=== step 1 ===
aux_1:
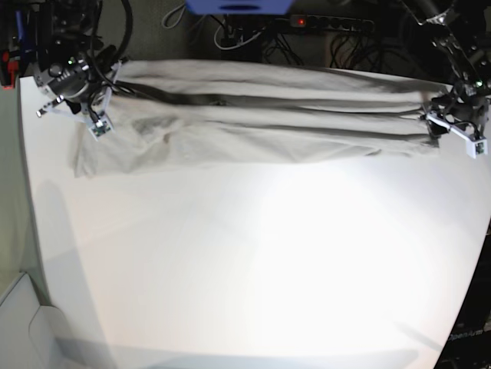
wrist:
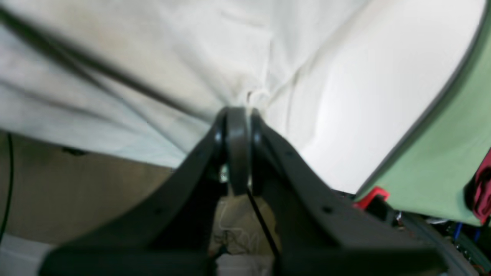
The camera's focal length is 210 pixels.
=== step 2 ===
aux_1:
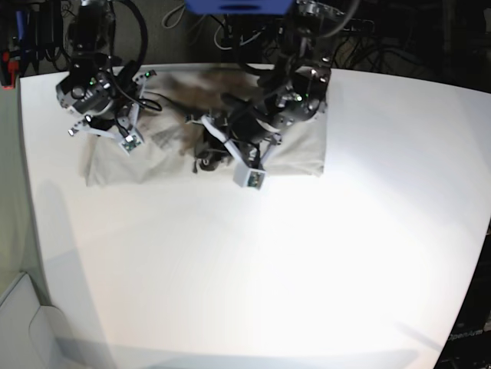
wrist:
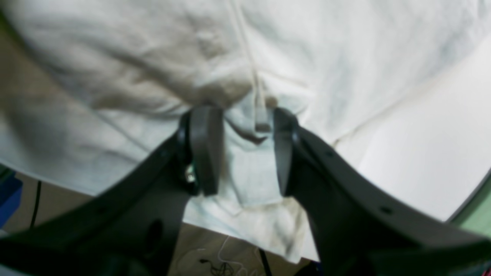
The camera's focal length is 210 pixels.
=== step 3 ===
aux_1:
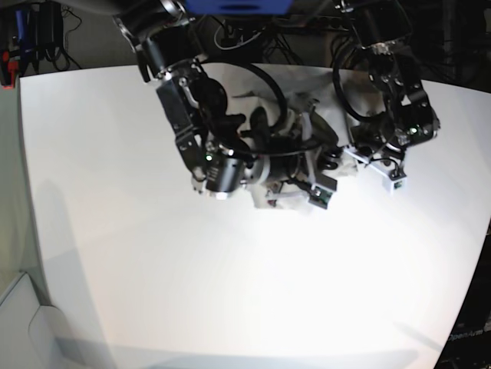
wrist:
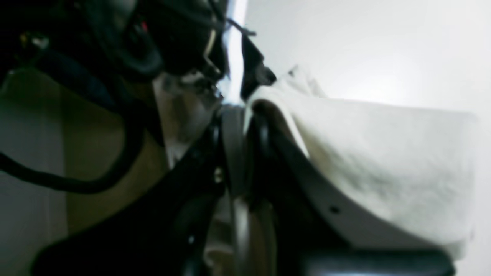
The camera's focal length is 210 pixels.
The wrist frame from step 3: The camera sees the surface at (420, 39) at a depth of 214 millimeters.
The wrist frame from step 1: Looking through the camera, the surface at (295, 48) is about 150 millimeters away.
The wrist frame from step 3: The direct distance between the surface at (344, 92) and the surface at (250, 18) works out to 140 millimeters.
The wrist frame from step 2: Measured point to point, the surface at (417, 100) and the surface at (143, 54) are 175 millimeters apart.
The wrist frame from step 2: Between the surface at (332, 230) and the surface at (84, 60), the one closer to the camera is the surface at (332, 230).
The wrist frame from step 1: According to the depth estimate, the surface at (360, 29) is 153 millimeters from the camera.
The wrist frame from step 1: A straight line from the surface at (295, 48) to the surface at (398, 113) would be 127 millimeters long.
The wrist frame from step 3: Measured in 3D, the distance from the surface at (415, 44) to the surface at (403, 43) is 11 millimeters.
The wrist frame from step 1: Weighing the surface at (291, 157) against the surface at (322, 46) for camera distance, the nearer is the surface at (291, 157).
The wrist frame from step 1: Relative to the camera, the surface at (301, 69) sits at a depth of 157 millimeters.
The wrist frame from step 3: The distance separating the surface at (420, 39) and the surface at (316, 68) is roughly 107 millimeters.
